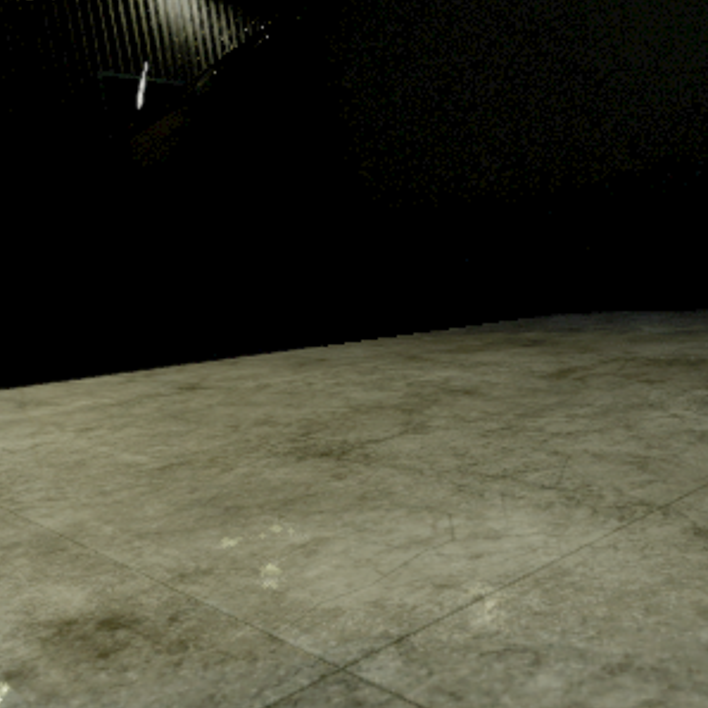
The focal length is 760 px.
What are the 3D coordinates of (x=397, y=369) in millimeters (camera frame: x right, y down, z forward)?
(215, 89, 3574)

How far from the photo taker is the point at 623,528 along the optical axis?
1.09m

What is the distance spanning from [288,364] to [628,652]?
3605mm

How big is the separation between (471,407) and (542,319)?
13.9 ft

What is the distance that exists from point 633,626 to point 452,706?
0.25 m

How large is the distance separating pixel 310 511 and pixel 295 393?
1688 mm

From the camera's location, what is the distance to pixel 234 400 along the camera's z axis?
3.01 metres

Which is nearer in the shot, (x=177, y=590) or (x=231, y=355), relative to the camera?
(x=177, y=590)

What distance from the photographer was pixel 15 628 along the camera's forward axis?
99 cm

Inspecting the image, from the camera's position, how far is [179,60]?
1426 cm

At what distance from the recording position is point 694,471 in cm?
136

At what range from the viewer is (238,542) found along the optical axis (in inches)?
48.9

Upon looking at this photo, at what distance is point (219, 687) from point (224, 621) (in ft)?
0.56

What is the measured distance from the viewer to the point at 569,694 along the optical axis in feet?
2.14

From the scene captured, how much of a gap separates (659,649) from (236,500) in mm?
971

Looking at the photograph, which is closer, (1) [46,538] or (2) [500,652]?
(2) [500,652]

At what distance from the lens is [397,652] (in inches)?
31.0

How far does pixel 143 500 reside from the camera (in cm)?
160

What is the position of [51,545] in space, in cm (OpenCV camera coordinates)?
(-51, 33, 135)

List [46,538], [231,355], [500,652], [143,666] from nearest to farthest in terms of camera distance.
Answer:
[500,652] < [143,666] < [46,538] < [231,355]

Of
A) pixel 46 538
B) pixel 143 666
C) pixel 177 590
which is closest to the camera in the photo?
pixel 143 666

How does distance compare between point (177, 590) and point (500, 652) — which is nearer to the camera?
point (500, 652)

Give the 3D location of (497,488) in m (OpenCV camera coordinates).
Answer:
(0.27, 0.25, 1.40)
